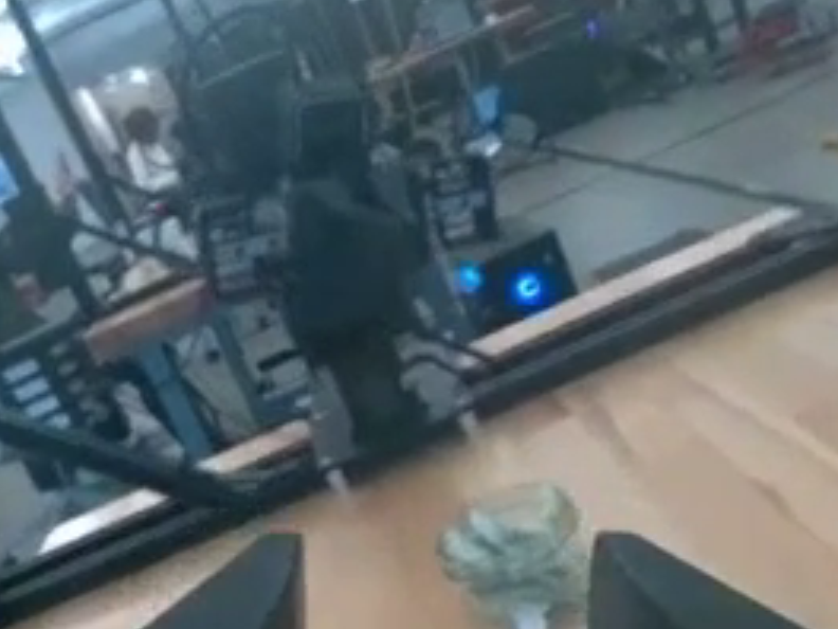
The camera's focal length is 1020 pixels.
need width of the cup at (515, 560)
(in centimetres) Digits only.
6.4
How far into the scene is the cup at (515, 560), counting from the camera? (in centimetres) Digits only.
47.4
